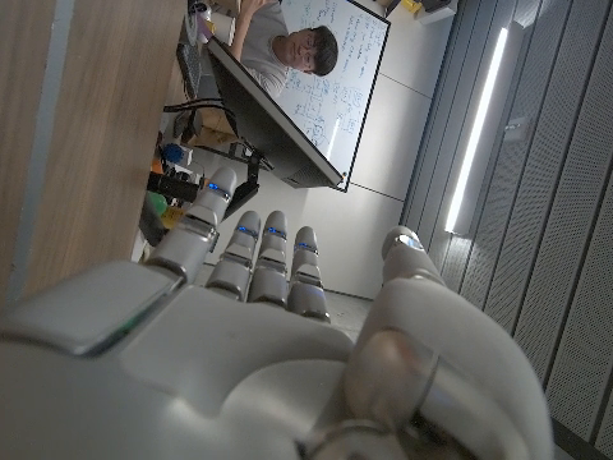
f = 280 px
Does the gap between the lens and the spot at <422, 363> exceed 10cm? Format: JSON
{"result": false}
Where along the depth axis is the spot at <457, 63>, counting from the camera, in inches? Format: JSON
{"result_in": 86}
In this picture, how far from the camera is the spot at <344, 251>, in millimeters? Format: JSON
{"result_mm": 2389}
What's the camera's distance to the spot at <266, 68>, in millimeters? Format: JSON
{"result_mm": 1443}
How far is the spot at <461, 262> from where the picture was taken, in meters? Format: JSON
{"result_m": 1.72}
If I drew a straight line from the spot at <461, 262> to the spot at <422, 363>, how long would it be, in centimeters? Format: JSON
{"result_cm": 194}
